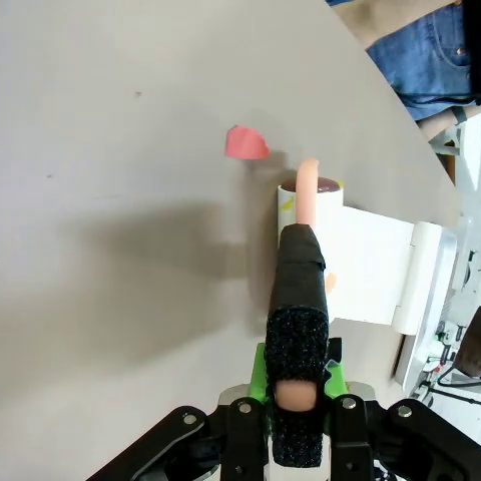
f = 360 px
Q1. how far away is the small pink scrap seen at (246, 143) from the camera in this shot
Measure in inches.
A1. Around 8.6 in

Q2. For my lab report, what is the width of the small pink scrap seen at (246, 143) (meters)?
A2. Around 0.020 m

